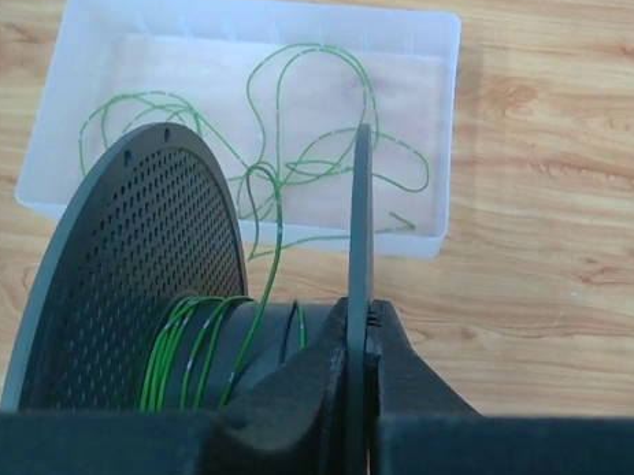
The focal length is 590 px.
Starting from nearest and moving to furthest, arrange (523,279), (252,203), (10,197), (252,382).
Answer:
1. (252,382)
2. (523,279)
3. (252,203)
4. (10,197)

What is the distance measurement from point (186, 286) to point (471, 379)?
0.273 m

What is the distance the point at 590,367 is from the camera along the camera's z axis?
39.6cm

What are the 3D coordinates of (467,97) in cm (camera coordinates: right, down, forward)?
(12.1, -11.2, 46.1)

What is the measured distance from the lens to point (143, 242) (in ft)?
0.539

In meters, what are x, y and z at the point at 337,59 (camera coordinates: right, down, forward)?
(0.018, -0.144, 0.478)

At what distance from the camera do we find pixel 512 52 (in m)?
0.466

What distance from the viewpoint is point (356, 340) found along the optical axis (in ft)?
0.365

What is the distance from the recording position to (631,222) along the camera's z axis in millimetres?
418

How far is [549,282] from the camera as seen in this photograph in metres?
0.414

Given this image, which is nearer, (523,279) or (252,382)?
(252,382)

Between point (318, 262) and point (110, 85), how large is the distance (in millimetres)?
225

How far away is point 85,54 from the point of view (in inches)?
18.75

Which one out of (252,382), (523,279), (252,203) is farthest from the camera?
(252,203)

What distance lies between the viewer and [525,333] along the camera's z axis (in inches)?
16.04

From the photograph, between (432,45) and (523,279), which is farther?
(432,45)

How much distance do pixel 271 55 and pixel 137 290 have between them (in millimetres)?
362

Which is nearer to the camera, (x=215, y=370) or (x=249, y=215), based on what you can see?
(x=215, y=370)

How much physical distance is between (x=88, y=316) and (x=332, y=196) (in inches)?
12.60

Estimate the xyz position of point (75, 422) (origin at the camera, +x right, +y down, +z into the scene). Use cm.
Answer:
(-1.4, 1.1, 3.6)

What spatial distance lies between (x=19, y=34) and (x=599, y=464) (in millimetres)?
585

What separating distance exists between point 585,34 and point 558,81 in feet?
0.167

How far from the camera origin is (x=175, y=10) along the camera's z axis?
46.6 cm
